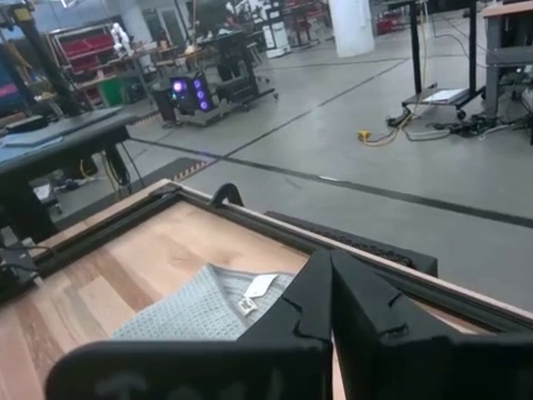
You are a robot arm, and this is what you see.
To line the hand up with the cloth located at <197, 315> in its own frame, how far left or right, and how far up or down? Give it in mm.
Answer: Left by 130 mm and down by 238 mm.
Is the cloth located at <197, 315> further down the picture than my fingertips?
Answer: Yes.
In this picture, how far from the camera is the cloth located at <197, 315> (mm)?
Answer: 456 mm.
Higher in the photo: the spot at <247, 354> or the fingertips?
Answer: The fingertips.
